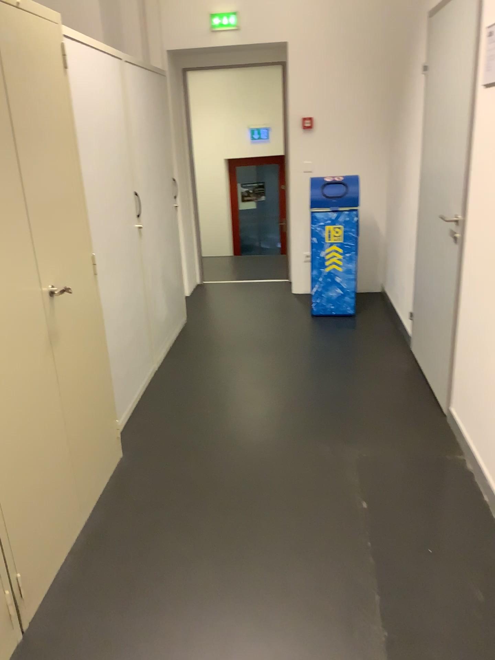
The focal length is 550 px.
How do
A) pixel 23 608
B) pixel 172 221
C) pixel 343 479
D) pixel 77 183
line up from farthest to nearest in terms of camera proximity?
pixel 172 221, pixel 343 479, pixel 77 183, pixel 23 608

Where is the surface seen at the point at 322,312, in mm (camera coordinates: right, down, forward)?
(616, -88, 4434)

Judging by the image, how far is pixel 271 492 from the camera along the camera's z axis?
7.63 feet

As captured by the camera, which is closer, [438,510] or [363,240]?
[438,510]

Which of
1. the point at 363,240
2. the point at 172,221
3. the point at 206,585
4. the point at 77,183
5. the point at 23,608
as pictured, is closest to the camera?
the point at 23,608

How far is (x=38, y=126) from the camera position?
5.86 ft

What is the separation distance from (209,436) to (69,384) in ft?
3.13

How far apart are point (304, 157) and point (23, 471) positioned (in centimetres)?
379

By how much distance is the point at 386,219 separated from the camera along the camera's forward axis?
189 inches

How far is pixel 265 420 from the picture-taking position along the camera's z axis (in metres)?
2.91

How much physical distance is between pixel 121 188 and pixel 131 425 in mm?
1249

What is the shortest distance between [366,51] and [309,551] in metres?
3.95

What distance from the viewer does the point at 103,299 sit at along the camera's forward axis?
2.45 meters

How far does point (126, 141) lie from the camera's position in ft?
9.62

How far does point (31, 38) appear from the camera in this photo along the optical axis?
68.3 inches

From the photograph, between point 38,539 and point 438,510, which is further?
point 438,510

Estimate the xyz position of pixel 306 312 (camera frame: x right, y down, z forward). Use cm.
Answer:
(51, -9, 462)

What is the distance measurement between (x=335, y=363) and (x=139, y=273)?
1392 mm

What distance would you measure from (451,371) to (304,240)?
231 centimetres

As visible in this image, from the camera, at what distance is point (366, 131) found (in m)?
4.62

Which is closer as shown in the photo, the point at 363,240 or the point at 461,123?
the point at 461,123

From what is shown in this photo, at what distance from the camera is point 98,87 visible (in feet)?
8.22

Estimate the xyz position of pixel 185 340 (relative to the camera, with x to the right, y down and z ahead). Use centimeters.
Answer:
(-45, 13, 409)
